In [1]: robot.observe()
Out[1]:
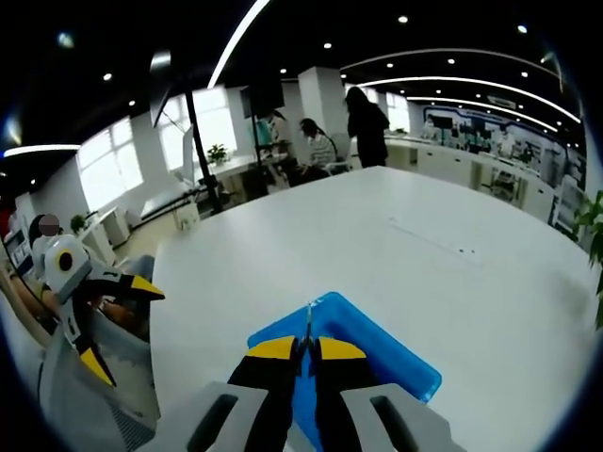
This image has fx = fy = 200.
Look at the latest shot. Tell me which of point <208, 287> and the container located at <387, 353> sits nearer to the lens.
the container located at <387, 353>
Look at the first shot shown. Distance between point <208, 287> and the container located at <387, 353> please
about 32.4 cm
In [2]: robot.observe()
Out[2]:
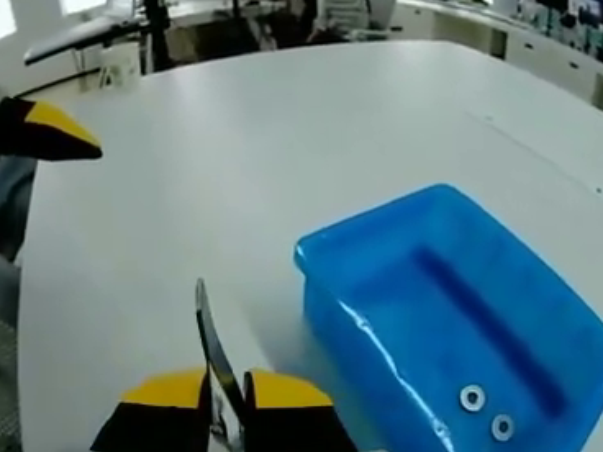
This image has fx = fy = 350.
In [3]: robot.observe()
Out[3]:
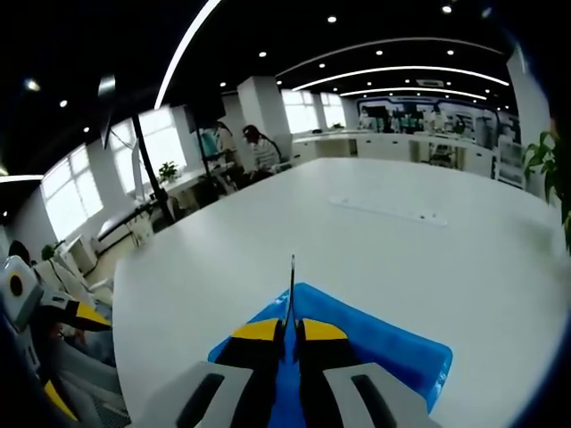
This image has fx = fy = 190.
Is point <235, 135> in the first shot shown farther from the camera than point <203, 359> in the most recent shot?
yes
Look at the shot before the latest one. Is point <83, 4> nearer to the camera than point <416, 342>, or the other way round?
point <416, 342>
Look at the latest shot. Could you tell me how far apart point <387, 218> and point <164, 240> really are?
about 61.7 cm
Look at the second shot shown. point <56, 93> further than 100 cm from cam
yes
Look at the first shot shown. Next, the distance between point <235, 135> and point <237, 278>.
about 440.2 cm
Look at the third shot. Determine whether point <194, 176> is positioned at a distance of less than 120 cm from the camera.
no
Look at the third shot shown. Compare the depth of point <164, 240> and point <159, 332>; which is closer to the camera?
point <159, 332>
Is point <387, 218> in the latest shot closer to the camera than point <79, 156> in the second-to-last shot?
no
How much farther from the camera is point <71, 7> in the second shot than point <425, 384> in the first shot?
260.2 cm
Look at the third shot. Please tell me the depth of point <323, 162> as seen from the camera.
about 96.6 cm
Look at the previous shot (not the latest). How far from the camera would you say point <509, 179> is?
about 32.9 cm
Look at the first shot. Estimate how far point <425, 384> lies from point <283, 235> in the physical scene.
about 41.8 cm
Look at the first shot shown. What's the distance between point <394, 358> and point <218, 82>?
about 496.1 cm
